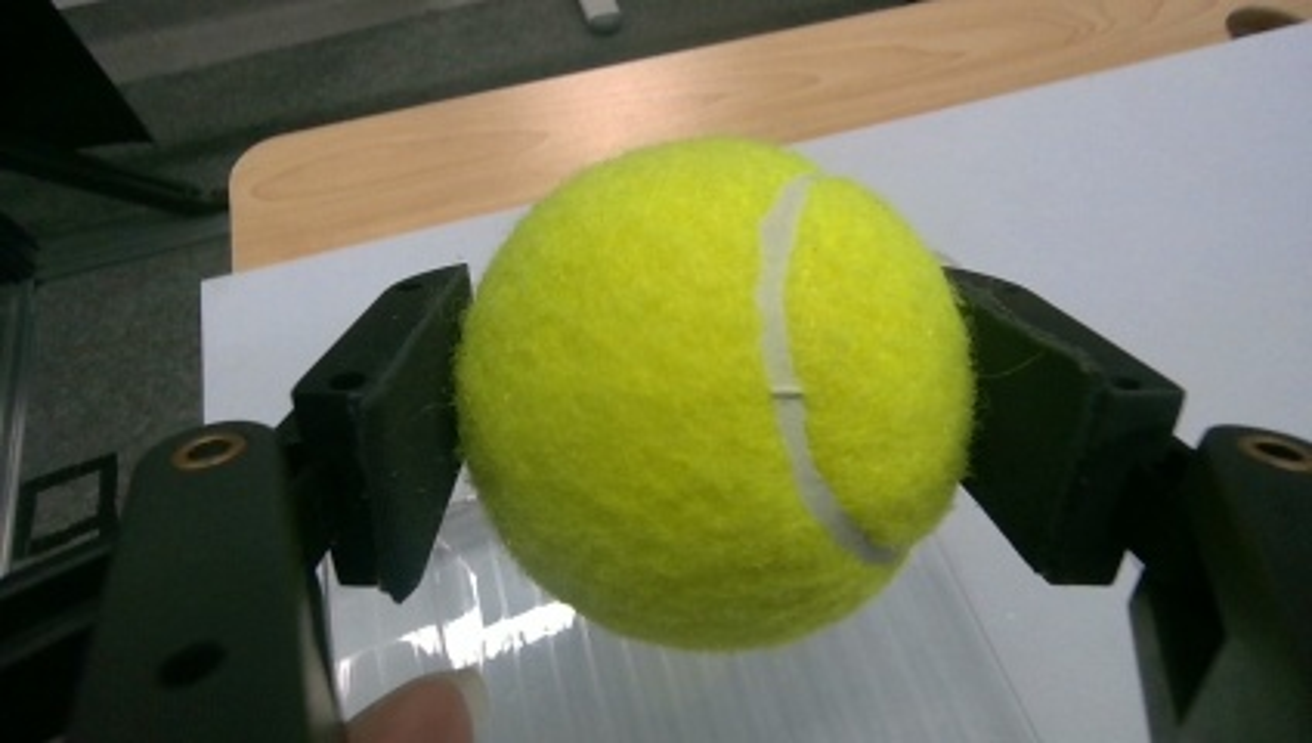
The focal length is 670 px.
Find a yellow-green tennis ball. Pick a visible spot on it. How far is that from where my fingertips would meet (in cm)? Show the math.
Where the fingertips would meet: pixel (685, 342), depth ≈ 10.8 cm
Yellow-green tennis ball: pixel (716, 388), depth ≈ 7.4 cm
Ahead = object depth − fingertip depth = 7.4 − 10.8 = -3.4 cm
Right of the fingertips ≈ 0.2 cm
Down from the fingertips ≈ 0.6 cm
Total distance = √(ahead² + right² + down²) = √((-3.4)² + 0.2² + 0.6²) = 3.5 cm
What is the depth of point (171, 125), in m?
1.283
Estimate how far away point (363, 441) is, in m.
0.075
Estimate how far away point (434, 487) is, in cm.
9.1
